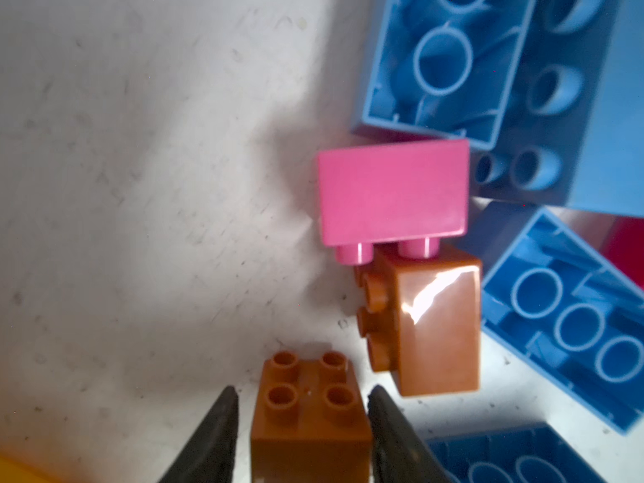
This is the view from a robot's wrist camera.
The distance from the camera to the small brown lego at (310, 432) is 2.9 inches.
The distance from the fingertips to the blue lego at (567, 311) is 3.2 inches.
The move that takes the tool tip to the pink lego at (394, 190), in its own frame, is 0.8 inches right, 2.7 inches up and 0.2 inches back.
To be in line with the small brown lego at (310, 432), the fingertips should slide 0.1 inches right.
